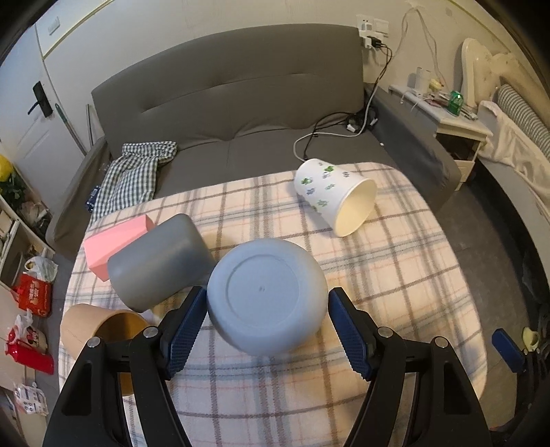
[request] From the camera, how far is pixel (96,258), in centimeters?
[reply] 19.1 cm
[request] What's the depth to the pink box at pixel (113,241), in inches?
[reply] 8.0 in
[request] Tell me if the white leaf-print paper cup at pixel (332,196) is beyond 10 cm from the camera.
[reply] Yes
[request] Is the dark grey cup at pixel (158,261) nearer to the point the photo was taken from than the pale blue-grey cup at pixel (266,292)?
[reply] No
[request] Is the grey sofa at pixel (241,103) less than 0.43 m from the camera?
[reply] No
